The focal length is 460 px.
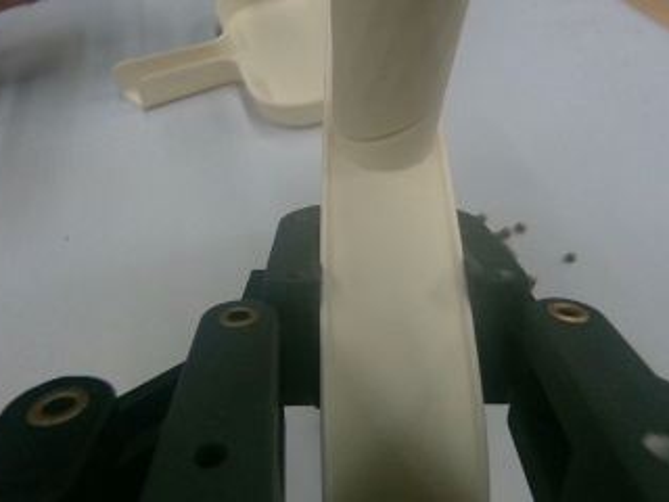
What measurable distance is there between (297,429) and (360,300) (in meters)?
0.116

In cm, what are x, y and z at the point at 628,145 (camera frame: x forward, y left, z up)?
(24.7, -16.3, 5.9)

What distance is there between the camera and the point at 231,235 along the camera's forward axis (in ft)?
0.790

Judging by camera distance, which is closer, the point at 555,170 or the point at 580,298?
the point at 580,298

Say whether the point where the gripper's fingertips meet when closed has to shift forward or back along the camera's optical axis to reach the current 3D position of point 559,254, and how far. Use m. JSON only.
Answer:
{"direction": "forward", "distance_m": 0.099}

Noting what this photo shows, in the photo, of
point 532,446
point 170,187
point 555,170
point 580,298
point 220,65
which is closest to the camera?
point 532,446

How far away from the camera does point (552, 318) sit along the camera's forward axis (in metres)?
0.070

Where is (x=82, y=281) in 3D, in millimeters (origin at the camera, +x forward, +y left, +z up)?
(234, 129, -16)

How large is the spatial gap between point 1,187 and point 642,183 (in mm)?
371

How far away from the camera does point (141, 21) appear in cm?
38.9

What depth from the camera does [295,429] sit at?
0.178 m

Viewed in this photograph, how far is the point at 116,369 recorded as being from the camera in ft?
0.668

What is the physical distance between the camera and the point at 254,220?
245mm

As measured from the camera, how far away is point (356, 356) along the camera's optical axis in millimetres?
76

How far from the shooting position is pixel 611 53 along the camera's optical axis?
295 millimetres

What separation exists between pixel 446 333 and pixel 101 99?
0.336 meters

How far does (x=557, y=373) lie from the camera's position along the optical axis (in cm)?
6.1

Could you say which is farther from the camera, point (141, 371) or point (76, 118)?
point (76, 118)

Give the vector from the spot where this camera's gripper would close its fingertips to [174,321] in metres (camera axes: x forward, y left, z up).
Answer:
(0.102, 0.086, -0.026)

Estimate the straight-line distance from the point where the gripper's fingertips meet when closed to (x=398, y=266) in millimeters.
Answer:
28

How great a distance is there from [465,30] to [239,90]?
17.0cm

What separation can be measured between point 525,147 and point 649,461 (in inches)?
9.30

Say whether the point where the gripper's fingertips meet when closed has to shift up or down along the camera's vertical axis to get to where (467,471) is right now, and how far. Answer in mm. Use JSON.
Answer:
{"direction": "down", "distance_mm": 26}

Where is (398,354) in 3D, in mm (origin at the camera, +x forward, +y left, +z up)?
(76, -11, -17)

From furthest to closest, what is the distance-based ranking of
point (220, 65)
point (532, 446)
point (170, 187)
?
point (220, 65), point (170, 187), point (532, 446)

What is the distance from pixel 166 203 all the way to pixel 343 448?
22.2 cm

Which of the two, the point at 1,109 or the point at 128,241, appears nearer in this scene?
the point at 128,241
